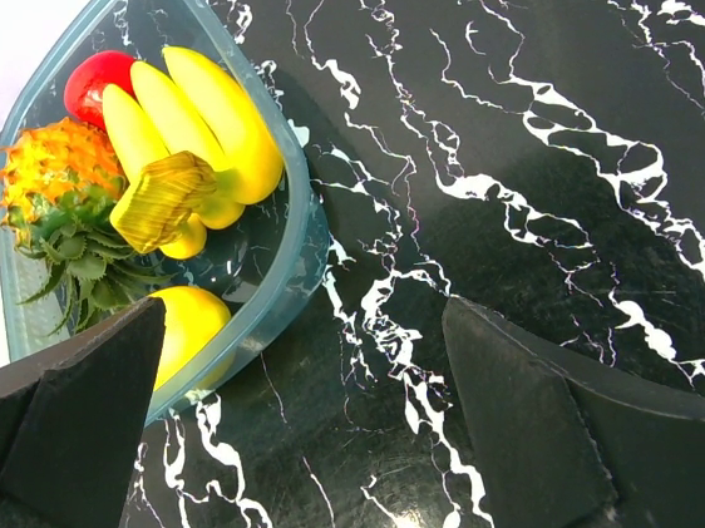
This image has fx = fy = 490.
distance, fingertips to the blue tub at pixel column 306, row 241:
9.0 centimeters
